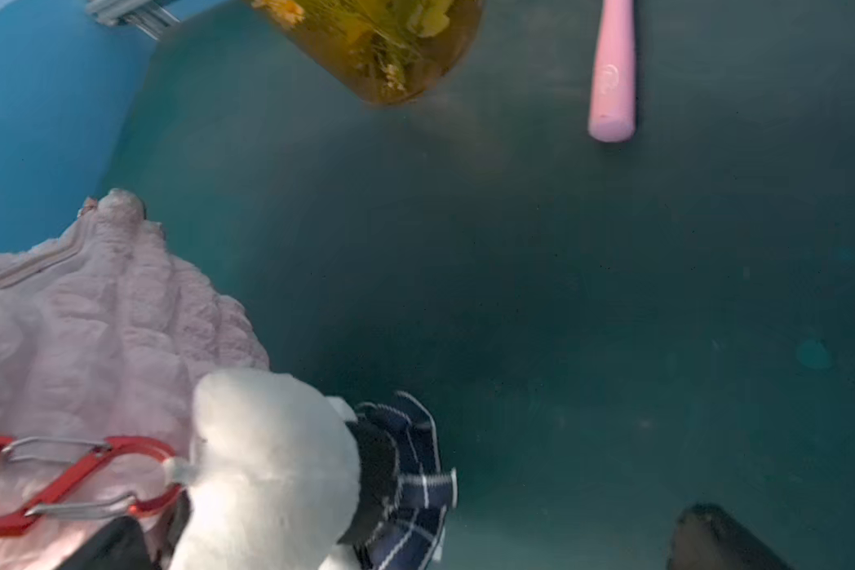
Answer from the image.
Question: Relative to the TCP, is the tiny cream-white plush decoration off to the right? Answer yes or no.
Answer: no

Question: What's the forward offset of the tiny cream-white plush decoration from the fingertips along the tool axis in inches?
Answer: 2.5

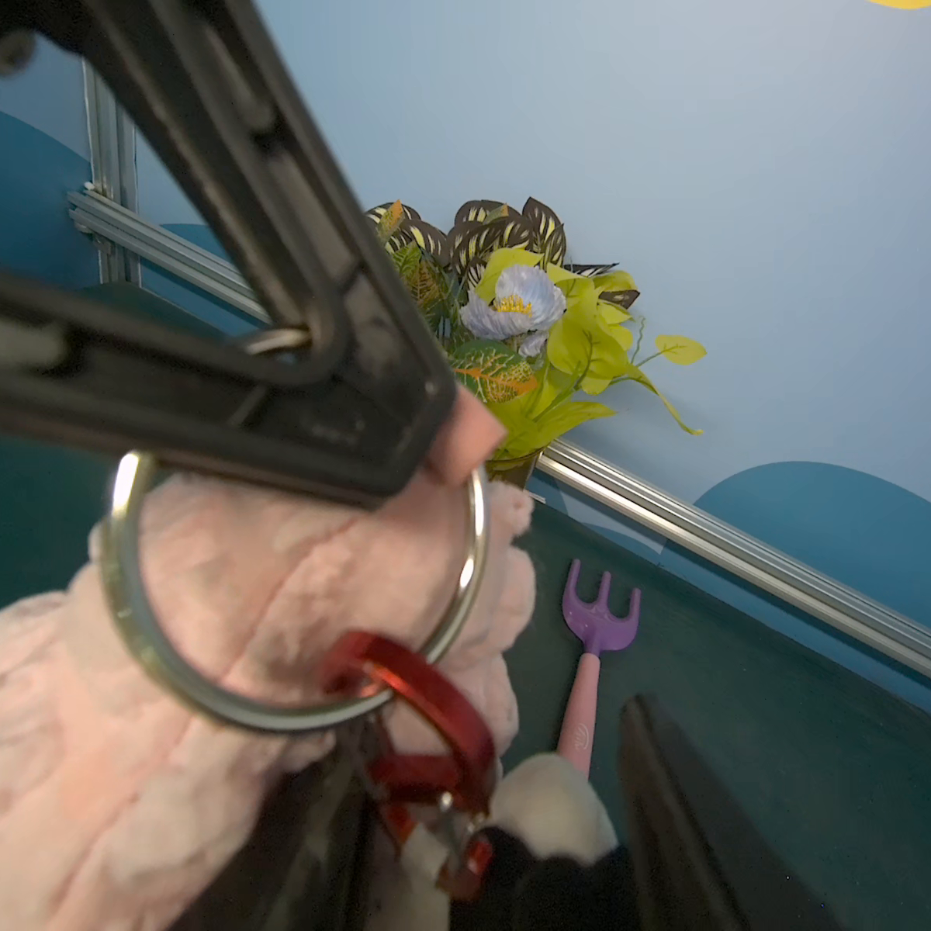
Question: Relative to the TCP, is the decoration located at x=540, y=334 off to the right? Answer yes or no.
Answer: yes

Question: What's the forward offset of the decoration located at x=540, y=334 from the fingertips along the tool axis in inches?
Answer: 11.1

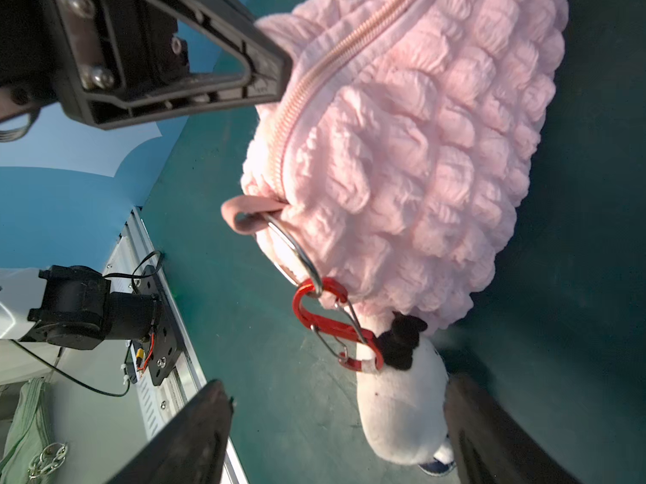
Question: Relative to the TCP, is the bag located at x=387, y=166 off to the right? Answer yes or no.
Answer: yes

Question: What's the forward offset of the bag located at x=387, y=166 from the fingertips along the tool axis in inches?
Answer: 2.2

